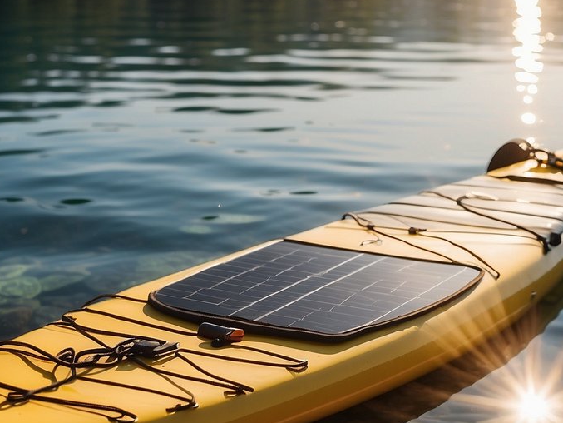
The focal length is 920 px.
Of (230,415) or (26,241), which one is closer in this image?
(230,415)

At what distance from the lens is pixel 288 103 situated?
16.6 meters

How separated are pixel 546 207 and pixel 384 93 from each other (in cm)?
975

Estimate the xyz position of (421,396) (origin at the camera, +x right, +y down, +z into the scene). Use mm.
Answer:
(915, 1211, 5982)

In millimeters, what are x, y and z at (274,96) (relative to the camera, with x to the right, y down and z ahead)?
(-125, -2182, 17418)

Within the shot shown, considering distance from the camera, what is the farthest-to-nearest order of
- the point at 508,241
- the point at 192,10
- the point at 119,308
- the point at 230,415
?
the point at 192,10, the point at 508,241, the point at 119,308, the point at 230,415

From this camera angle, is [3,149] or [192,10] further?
[192,10]

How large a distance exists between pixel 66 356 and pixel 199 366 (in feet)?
2.32

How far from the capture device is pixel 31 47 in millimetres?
23620

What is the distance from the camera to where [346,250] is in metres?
6.87

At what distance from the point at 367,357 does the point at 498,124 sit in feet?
34.2

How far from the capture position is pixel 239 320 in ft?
17.8

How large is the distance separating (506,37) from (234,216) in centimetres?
2181

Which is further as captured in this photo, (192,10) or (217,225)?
(192,10)

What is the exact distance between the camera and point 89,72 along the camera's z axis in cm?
2015

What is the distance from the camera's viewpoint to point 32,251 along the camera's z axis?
8622mm

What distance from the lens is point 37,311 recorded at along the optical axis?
7212 mm

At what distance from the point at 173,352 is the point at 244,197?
557 cm

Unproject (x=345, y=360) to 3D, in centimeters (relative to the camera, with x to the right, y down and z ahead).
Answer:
(37, 85, 524)

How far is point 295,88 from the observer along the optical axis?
1827 centimetres

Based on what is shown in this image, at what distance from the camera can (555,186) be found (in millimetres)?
9162

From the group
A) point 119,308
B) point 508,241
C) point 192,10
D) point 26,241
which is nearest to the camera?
point 119,308

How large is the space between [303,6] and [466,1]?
12.0m
